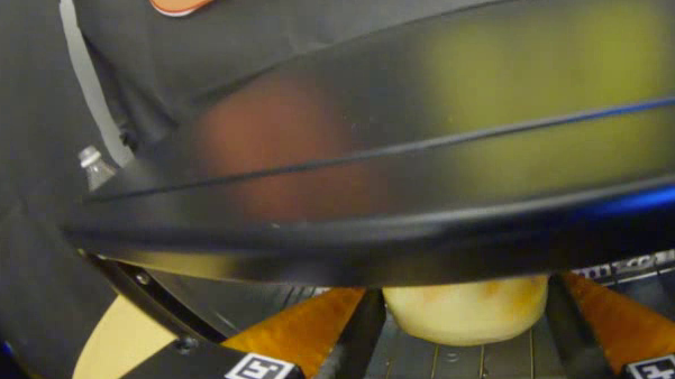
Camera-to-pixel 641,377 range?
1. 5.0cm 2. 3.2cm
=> 1
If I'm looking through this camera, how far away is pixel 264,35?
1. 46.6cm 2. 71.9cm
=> 1
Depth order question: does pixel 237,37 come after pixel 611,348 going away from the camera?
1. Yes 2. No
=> 1
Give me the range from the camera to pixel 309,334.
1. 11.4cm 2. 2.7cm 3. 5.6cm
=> 1
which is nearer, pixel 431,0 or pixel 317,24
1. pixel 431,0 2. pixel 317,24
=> 1
